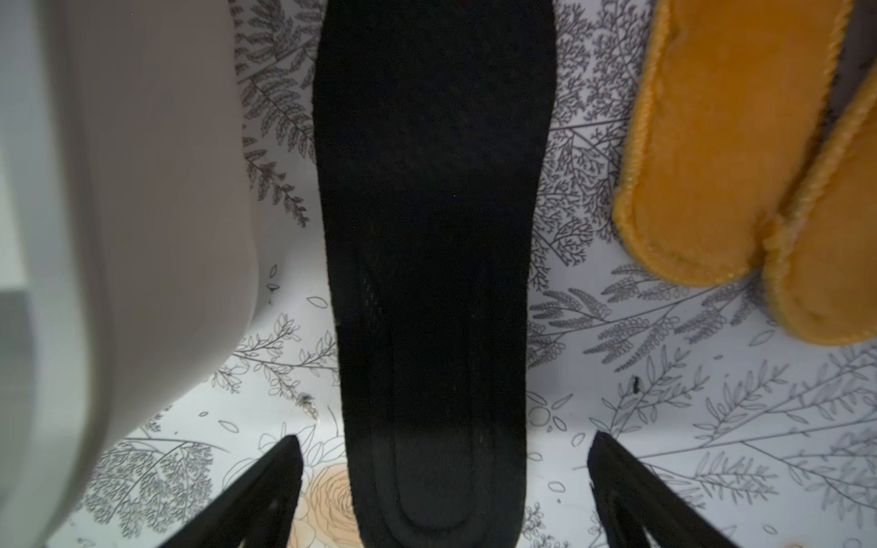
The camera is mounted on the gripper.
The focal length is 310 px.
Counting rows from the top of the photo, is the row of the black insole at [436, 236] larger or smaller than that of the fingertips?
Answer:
Smaller.
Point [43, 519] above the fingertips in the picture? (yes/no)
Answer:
No.
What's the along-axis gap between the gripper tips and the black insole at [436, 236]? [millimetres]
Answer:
37
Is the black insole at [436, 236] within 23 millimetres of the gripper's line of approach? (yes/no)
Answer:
No.
